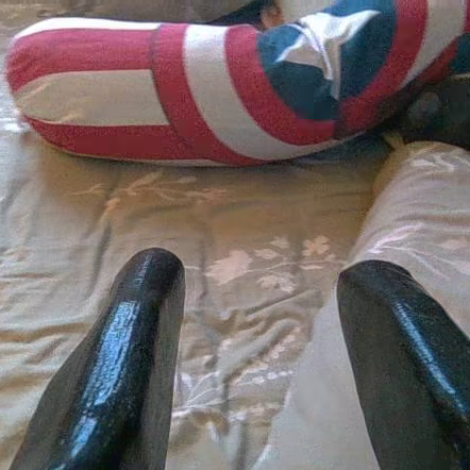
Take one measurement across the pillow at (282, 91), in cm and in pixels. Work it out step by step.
Real span ≈ 19.9 cm
Edge pixels: (279, 27), (287, 159)
Apparent span = sqrt((287 - 279)^2 + (159 - 27)^2) = 132 px
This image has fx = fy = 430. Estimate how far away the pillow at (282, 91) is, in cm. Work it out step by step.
Depth = focal length * real span / apparent span = 430 * 19.9 / 132 = 64.8 cm
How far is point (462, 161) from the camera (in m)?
0.604
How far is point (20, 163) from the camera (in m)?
0.698
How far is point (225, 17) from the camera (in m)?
1.108
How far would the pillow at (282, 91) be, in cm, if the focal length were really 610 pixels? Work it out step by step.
Depth = focal length * real span / apparent span = 610 * 19.9 / 132 = 92.0 cm
